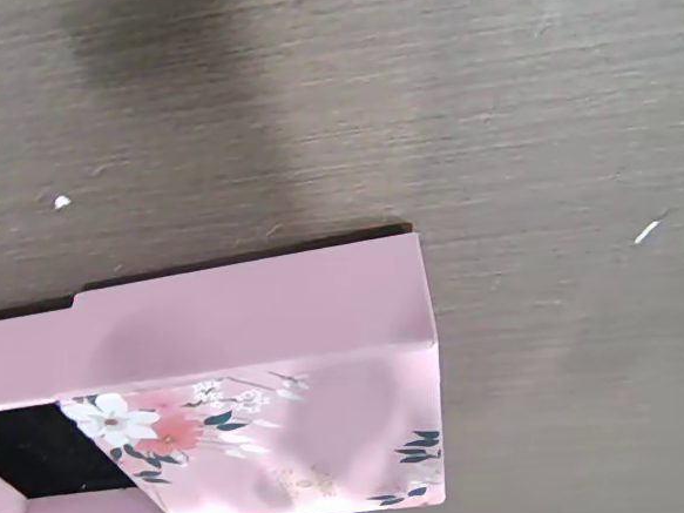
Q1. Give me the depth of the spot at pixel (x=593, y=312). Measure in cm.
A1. about 19.3 cm

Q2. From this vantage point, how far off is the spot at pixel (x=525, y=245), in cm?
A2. about 17.0 cm

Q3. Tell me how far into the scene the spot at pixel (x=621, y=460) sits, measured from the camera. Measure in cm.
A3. about 27.1 cm

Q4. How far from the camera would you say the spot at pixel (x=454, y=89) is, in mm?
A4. about 135 mm

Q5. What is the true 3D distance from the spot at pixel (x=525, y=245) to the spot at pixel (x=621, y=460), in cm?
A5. about 15.0 cm

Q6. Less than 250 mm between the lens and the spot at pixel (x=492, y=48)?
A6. yes

